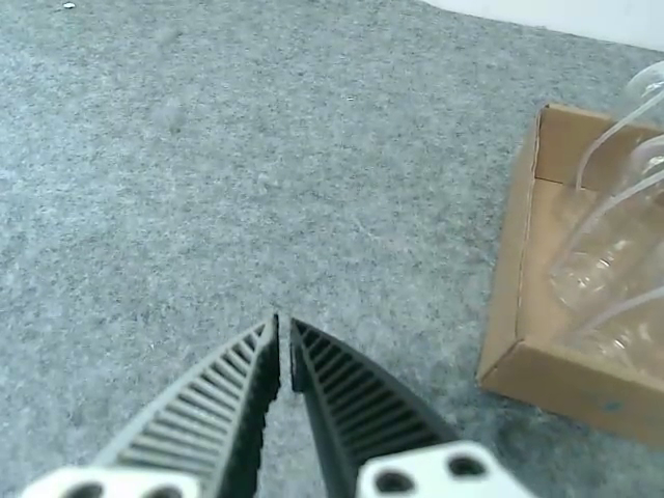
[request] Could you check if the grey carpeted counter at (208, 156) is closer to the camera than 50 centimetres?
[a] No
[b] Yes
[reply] [b] Yes
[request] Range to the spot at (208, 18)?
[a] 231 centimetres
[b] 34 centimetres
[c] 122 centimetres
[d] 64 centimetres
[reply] [b] 34 centimetres
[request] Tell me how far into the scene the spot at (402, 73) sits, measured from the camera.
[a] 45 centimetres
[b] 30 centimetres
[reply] [b] 30 centimetres
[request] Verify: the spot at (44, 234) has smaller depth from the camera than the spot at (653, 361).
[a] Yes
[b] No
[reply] [b] No
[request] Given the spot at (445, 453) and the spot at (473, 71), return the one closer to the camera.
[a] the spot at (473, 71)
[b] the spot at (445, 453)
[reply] [b] the spot at (445, 453)
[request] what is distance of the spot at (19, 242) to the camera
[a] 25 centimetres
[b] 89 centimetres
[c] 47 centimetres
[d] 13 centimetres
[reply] [a] 25 centimetres
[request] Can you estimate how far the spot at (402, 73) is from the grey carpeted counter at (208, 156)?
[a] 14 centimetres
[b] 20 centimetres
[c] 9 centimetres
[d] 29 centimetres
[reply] [a] 14 centimetres
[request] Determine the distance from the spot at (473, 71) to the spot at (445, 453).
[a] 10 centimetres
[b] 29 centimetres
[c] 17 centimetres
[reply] [b] 29 centimetres
